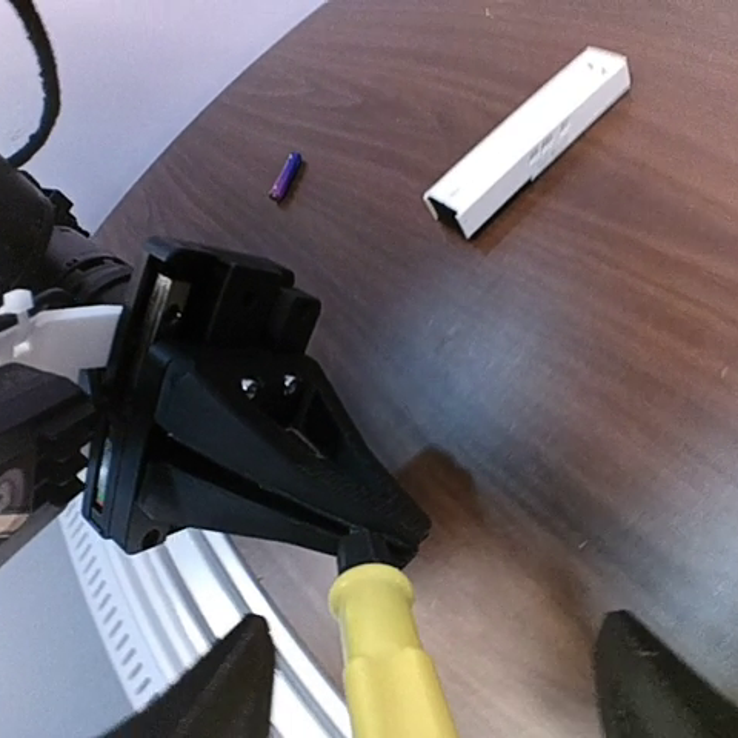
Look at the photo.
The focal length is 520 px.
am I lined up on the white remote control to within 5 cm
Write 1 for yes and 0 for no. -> 0
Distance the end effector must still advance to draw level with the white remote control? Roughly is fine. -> Something like 22 cm.
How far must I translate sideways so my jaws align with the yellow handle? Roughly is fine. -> Just about 1 cm left.
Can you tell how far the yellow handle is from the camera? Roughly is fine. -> The yellow handle sits about 9 cm away.
